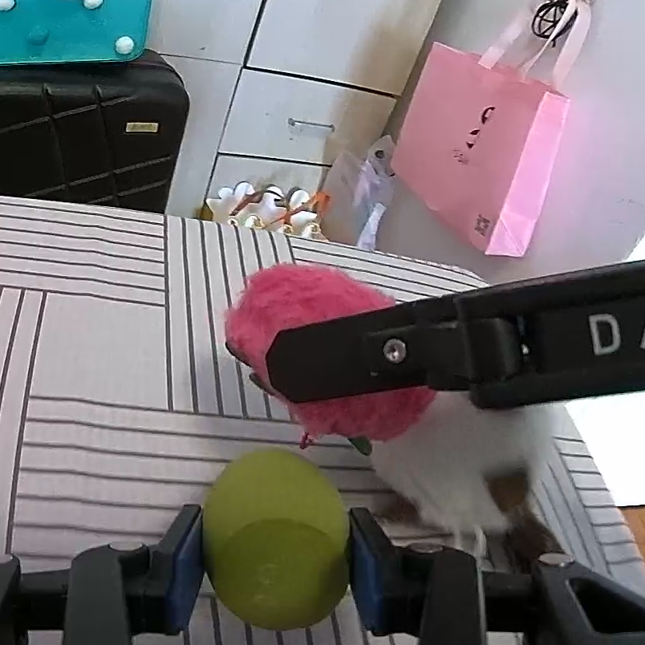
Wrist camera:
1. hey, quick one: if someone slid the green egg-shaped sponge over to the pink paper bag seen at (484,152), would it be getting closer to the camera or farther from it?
farther
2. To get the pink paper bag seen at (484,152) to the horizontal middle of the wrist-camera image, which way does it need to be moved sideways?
left
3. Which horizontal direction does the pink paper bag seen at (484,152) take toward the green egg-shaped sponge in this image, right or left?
left
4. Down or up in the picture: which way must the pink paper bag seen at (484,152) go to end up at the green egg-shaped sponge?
down
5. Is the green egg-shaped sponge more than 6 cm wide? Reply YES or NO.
NO
